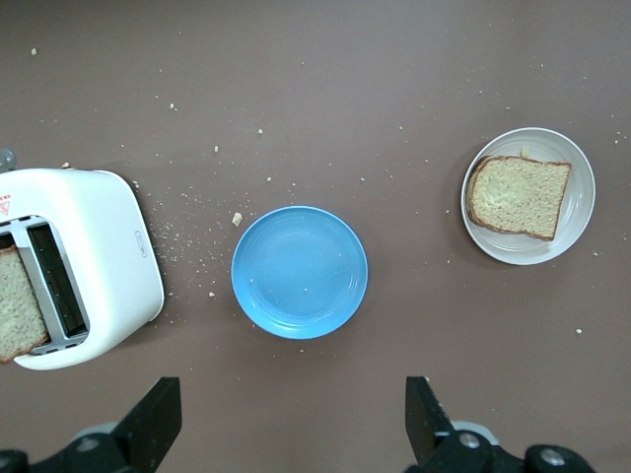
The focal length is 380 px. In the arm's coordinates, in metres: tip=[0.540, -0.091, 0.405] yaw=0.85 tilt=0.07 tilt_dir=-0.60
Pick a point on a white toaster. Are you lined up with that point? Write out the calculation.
White toaster: at (73, 222)
Going straight down, the gripper lands at: (309, 240)
Offset right in the picture: about -0.248 m
Offset up in the picture: about 0.049 m
Picture right, in the arm's axes = (cos(yaw), sin(yaw)) = (cos(0.85), sin(0.85)) = (0.660, 0.751)
Picture up, in the arm's axes = (-sin(yaw), cos(yaw)) = (-0.751, 0.660)
Move = offset right * picture right + offset up * picture up = -0.248 * (0.660, 0.751) + 0.049 * (-0.751, 0.660) = (-0.200, -0.154) m
New position = tip + move = (0.540, -0.091) + (-0.200, -0.154) = (0.340, -0.245) m
Distance to move = sqrt((-0.200)^2 + (-0.154)^2) = 0.252 m
Lined up (within 0.02 m)? 0.252 >= 0.02, so no
